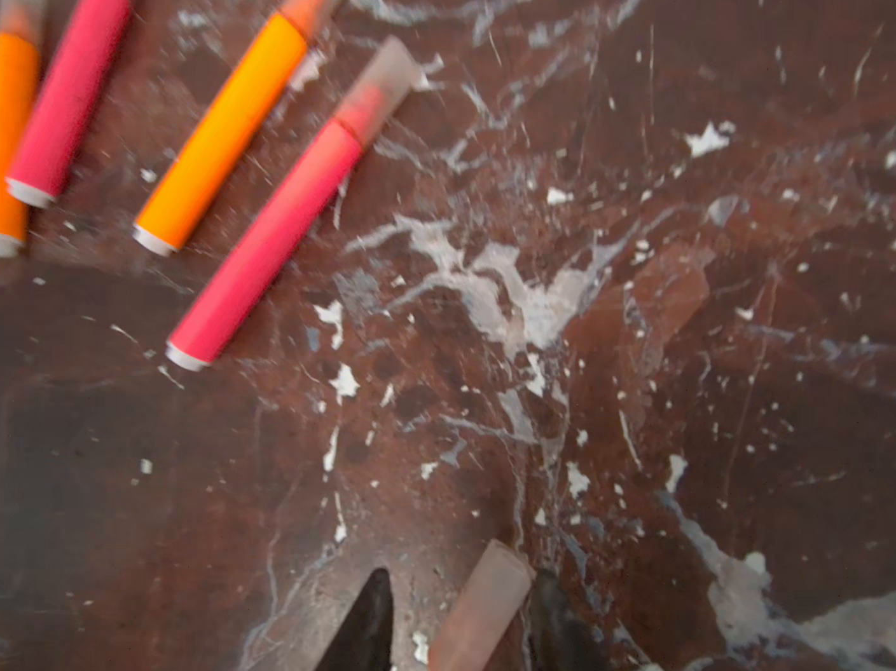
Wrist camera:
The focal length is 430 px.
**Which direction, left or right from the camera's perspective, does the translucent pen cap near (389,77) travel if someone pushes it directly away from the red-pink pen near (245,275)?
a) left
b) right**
b

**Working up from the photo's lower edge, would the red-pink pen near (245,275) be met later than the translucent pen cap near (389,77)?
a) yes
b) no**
b

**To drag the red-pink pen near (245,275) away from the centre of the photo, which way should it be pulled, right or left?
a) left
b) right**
a

